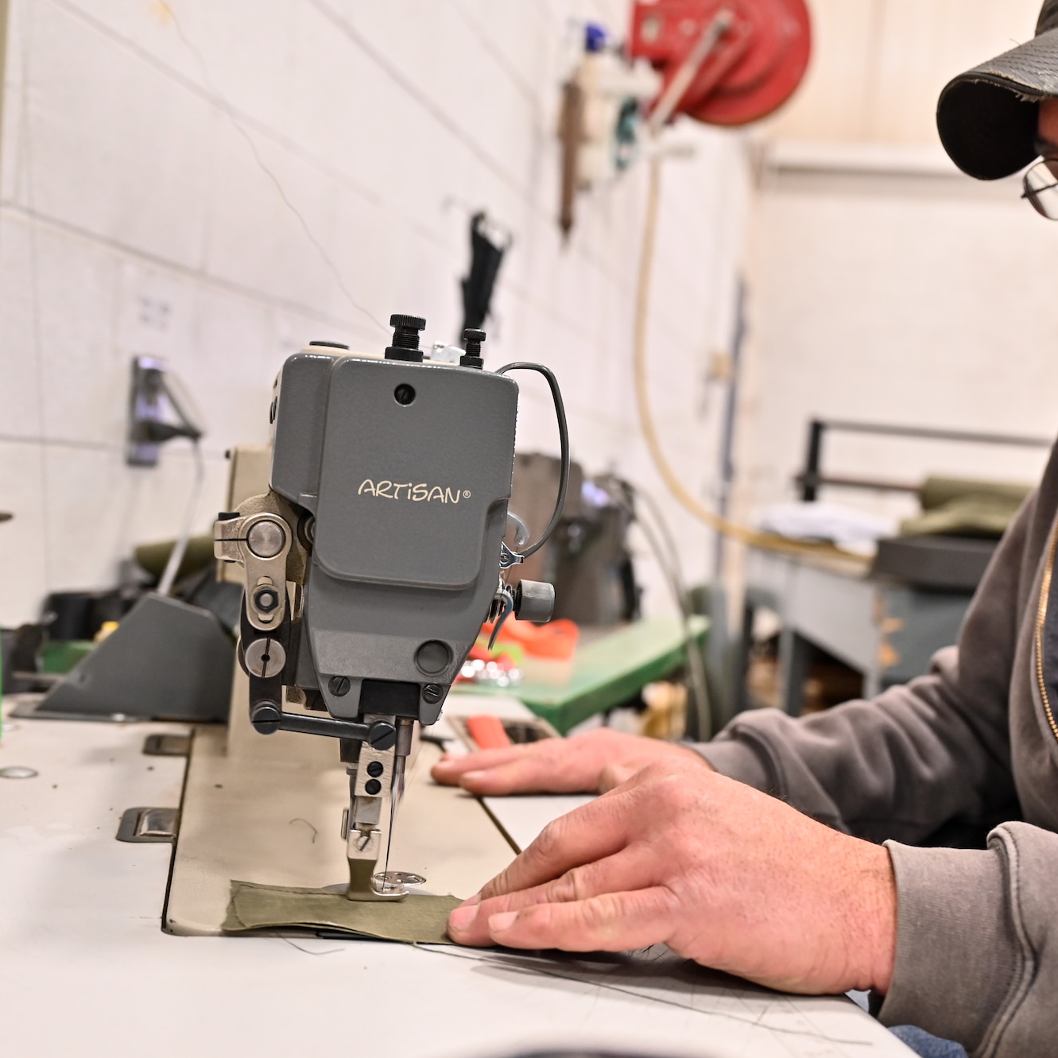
Range to the olive fabric piece @ (338, 912)? Use a full sentence.
Answer:
Seen from the camera, the olive fabric piece @ (338, 912) lies at a depth of 815mm.
